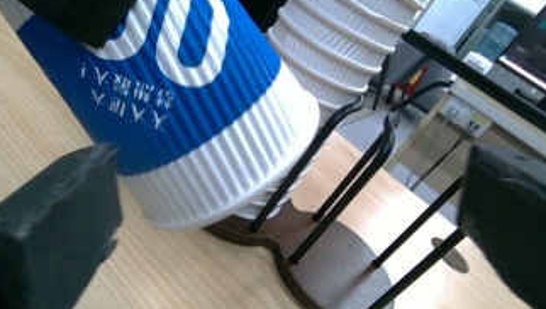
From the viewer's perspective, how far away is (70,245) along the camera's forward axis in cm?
7.1

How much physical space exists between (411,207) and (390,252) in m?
0.18

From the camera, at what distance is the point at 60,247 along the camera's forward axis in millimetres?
67

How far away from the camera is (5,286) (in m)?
0.06

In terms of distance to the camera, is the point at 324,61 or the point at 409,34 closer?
the point at 324,61

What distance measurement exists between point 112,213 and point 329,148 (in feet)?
1.42

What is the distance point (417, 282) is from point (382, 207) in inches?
4.05

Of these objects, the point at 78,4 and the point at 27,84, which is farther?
the point at 27,84

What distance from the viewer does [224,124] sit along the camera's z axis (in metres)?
0.10

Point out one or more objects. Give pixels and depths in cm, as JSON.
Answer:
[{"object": "cup", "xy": [170, 78], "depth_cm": 8.9}]

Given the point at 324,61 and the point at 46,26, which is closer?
the point at 46,26

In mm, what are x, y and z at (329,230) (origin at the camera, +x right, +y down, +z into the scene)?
(50, 66, 331)

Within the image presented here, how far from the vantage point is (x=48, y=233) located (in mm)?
64

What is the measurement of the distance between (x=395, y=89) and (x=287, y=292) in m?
3.71

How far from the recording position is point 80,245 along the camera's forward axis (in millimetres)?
74

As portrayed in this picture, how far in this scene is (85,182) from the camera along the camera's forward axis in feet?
0.24

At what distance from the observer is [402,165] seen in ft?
5.19

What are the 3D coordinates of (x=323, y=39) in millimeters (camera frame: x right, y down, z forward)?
(29, -67, 214)
